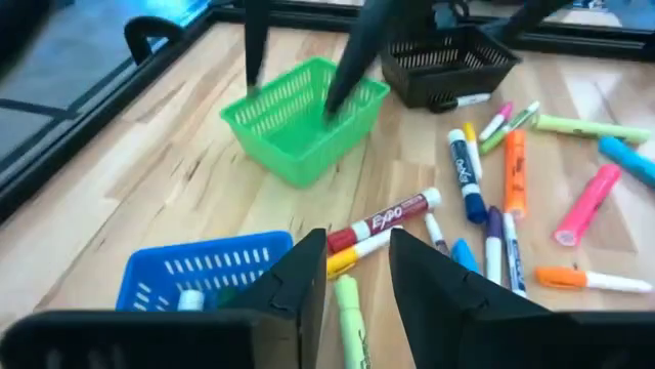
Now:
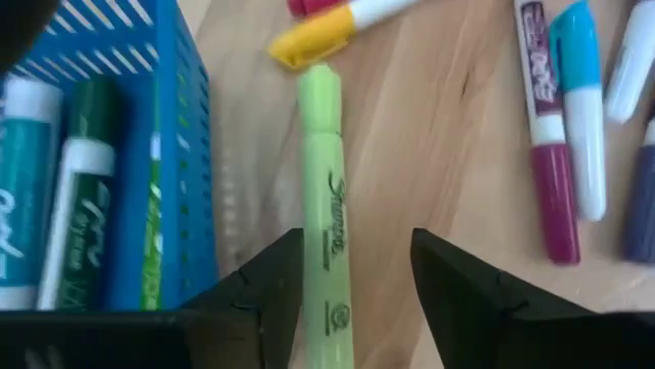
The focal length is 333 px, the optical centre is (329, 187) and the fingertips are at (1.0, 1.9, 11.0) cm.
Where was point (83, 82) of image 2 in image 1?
[216, 290]
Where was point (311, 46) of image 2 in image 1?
[338, 265]
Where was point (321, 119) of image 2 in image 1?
[349, 302]
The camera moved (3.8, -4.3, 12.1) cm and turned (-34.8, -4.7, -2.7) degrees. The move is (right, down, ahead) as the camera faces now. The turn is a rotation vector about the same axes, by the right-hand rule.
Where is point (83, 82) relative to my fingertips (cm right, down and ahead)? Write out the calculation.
In image 1: (216, 290)
Lens distortion: small
Without the rotation = (216, 290) rotated by (34.8, 4.7, 2.7) degrees = (246, 76)
Disparity in x = 246 - 83 = 163 px
Pixels from centre = 246 - 329 = -83 px
Depth = (focal length * move right - pixels from centre * move ahead) / disparity = (333 * 3.8 - (-83) * 12.1) / 163 = (1265.4 - (-1004.3)) / 163 = 2269.7 / 163 = 13.9 cm
Right of the camera ≈ -10.4 cm
Down from the camera ≈ -4.5 cm
From the fingertips = (right, down, depth) - fingertips = (-10.4, -4.5, 13.9) - (1.0, 1.9, 11.0) = (-11.4, -6.4, 2.9) cm
If I closed now, would that point be between the fingertips? no
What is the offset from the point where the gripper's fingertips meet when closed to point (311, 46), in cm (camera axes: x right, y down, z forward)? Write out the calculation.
In image 1: (338, 265)
Lens distortion: small
Without the rotation = (338, 265) rotated by (34.8, 4.7, 2.7) degrees = (369, 56)
Disparity in x = 369 - 311 = 58 px
Pixels from centre = 369 - 329 = 40 px
Depth = (focal length * move right - pixels from centre * move ahead) / disparity = (333 * 3.8 - 40 * 12.1) / 58 = (1265.4 - 484) / 58 = 781.4 / 58 = 13.5 cm
Right of the camera = (x - centre x) * depth / focal length = (311 - 329) * 13.5 / 333 = -0.7 cm
Down from the camera = (y - centre y) * depth / focal length = (46 - 187) * 13.5 / 333 = -5.7 cm
From the fingertips = (right, down, depth) - fingertips = (-0.7, -5.7, 13.5) - (1.0, 1.9, 11.0) = (-1.7, -7.6, 2.5) cm
If I closed now, would that point be between the fingertips? no
